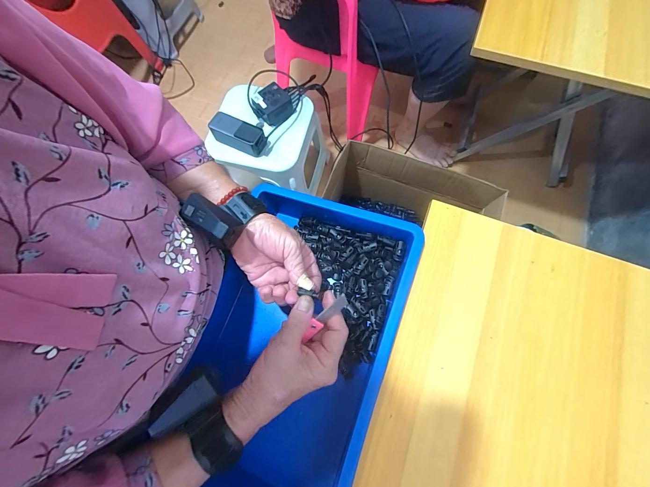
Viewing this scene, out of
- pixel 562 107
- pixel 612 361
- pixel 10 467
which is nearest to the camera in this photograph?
pixel 10 467

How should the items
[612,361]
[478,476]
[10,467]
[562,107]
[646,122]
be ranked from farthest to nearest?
[646,122], [562,107], [612,361], [478,476], [10,467]

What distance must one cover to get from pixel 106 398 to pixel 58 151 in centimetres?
18.7

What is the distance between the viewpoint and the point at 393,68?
67.2 cm

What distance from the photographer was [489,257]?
350mm

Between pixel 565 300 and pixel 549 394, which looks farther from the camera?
pixel 565 300

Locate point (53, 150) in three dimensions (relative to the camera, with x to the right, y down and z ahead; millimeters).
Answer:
(-183, -63, 186)

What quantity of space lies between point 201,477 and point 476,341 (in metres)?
0.316

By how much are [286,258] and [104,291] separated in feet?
0.549

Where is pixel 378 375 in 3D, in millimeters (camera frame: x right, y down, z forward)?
(61, 151, 315)

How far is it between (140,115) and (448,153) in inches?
35.59

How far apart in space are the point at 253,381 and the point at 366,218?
0.232m

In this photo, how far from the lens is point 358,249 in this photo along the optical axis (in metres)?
0.386

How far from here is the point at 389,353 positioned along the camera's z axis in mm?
322

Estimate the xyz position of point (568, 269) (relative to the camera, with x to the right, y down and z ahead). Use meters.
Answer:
(0.305, 0.033, 0.344)

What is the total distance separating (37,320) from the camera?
17.7 cm

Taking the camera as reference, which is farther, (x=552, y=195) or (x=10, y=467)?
(x=552, y=195)

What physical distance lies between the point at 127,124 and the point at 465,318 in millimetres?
432

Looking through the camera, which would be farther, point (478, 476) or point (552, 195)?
point (552, 195)

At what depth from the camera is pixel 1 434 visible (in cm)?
16.4

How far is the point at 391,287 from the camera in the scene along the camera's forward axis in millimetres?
368

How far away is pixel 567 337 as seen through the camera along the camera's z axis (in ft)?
1.062

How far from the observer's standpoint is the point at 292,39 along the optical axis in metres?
0.740
